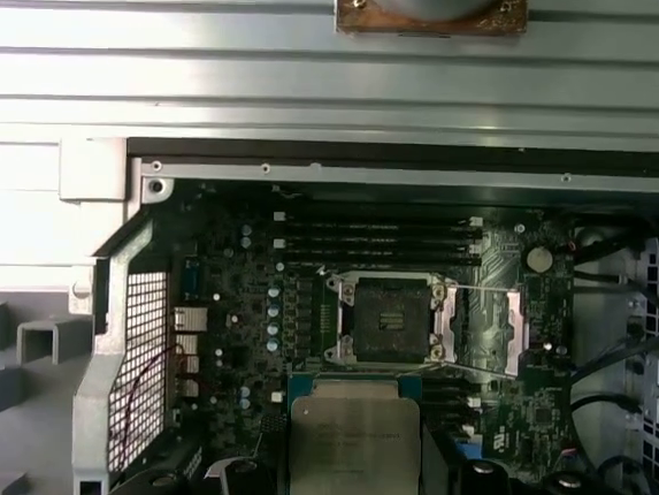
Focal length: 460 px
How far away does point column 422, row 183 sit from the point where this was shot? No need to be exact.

Estimated at 21 centimetres.

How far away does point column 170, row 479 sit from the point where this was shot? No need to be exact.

Estimated at 10 centimetres.

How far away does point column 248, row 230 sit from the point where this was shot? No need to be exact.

Estimated at 35 centimetres.

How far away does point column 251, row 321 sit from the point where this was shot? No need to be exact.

Estimated at 35 centimetres.

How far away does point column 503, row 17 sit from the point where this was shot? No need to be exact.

Estimated at 38 centimetres.

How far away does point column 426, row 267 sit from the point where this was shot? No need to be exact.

Estimated at 35 centimetres.

